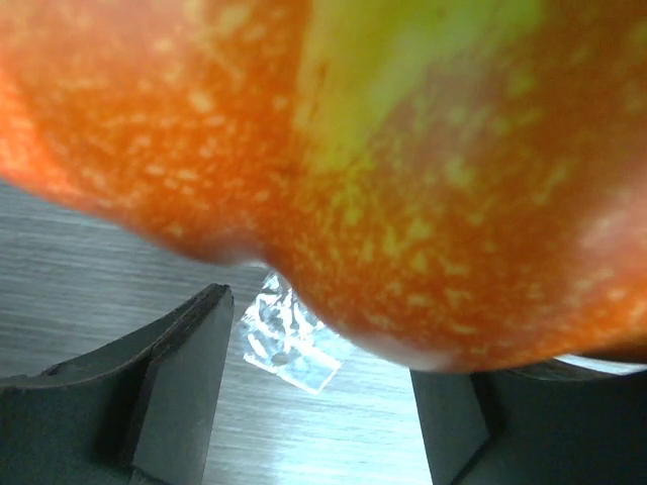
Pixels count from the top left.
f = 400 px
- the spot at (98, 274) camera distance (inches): 6.7
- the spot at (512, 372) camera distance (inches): 2.6
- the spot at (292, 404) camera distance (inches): 7.6
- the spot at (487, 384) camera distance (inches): 2.9
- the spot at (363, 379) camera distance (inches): 7.3
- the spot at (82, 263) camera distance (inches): 6.6
